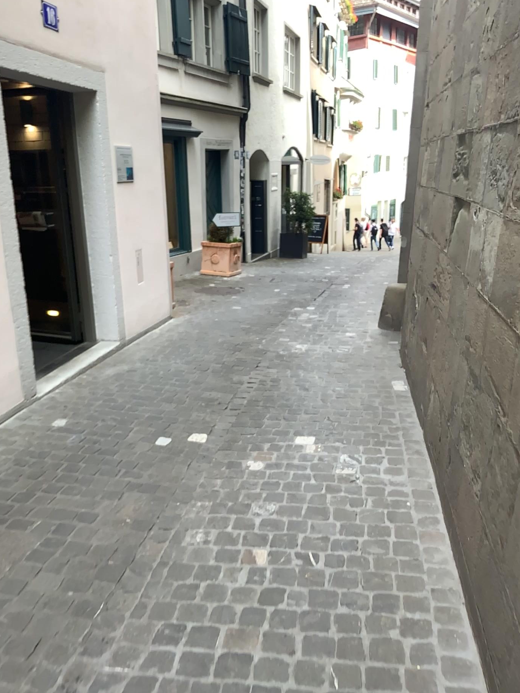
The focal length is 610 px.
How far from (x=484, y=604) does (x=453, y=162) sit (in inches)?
90.8

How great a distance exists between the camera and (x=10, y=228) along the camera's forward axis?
12.0ft

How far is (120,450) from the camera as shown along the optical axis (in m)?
3.41

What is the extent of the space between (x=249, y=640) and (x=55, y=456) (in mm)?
1723

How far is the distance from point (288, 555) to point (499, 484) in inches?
36.3

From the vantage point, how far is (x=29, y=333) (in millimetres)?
4847

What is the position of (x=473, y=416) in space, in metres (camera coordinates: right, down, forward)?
(0.78, 0.25, 2.22)

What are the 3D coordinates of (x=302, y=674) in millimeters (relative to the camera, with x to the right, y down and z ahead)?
(129, 992, 1846)

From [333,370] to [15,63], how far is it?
304 centimetres

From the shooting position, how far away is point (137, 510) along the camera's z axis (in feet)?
9.24

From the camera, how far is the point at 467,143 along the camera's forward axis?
288 centimetres

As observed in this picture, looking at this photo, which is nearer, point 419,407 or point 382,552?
point 382,552

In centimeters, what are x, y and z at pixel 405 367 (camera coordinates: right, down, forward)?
(110, 16, 463)

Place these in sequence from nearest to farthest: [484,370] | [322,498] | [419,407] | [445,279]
[484,370]
[322,498]
[445,279]
[419,407]

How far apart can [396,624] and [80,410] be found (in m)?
2.54

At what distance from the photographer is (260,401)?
4184 mm

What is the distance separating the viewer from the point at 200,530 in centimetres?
265

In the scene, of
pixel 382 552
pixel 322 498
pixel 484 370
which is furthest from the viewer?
pixel 322 498

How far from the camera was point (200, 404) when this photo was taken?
4131 millimetres

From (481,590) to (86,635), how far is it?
129 centimetres

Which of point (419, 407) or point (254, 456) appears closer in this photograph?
point (254, 456)

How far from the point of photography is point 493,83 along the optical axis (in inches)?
90.0
